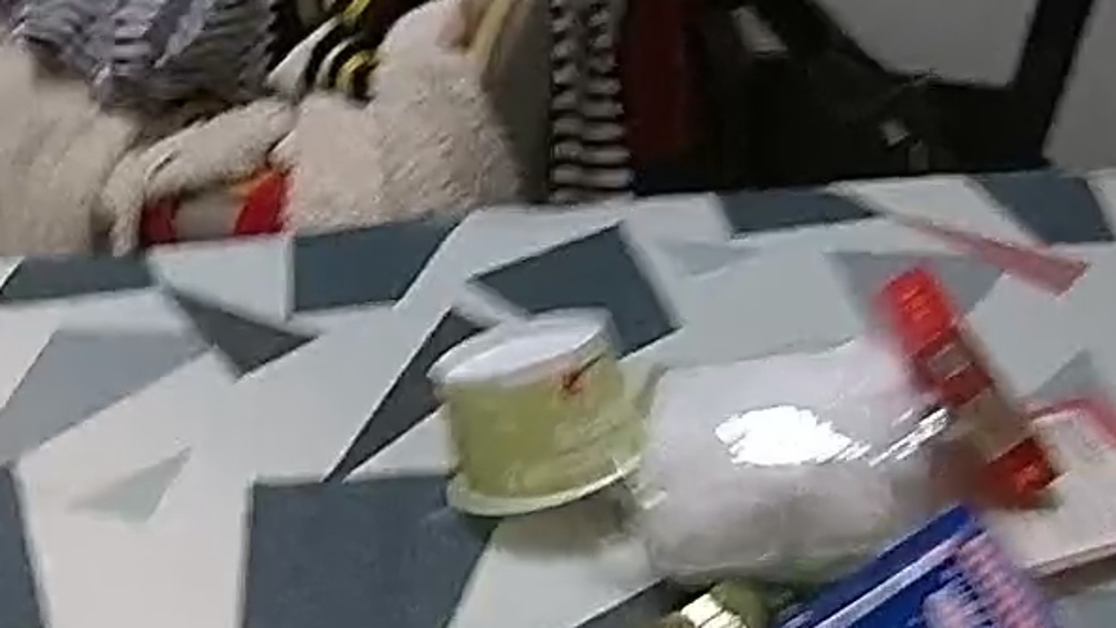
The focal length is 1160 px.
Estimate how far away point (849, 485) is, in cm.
38.0
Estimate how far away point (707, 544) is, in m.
0.397
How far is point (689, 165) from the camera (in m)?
1.226
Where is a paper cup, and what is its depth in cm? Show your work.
Position in the image: (543, 421)
Endpoints: (449, 438), (631, 389)
Apparent size = √((631 - 449)² + (438 - 389)²) = 188 px
Actual size ≈ 7.4 cm
Distance = focal length × actual size / apparent size = 1160 × 7.4 / 188 = 45.7 cm
